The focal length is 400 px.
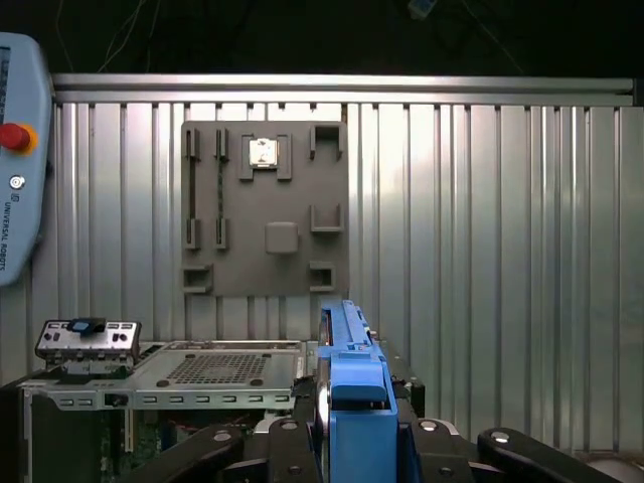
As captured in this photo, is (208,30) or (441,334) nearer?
(441,334)

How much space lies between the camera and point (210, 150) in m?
0.486

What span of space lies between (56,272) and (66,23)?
4.099ft

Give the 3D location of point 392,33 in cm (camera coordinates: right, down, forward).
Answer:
(23.6, -70.7, 131.5)

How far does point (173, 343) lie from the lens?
0.474 m

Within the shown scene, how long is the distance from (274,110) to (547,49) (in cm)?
127.8

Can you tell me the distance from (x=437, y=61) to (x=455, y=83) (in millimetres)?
940

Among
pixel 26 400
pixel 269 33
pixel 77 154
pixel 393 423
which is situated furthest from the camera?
pixel 269 33

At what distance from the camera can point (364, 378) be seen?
0.125 m

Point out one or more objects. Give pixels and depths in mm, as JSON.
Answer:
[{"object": "ribbed table", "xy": [503, 251], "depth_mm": 510}, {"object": "disk", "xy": [348, 352], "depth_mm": 141}, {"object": "grey fixture plate", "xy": [268, 202], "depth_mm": 493}]

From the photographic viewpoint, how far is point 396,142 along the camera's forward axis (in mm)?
506

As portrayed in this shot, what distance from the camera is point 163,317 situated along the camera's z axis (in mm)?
498

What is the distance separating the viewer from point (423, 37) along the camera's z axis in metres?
1.319

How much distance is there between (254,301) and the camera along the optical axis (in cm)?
50.3

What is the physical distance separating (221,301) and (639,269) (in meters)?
0.544

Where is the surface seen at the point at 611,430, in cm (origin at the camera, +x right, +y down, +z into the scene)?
(37.9, 24.1, 51.5)

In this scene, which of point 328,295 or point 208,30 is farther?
point 208,30

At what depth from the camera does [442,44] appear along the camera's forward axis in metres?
1.322
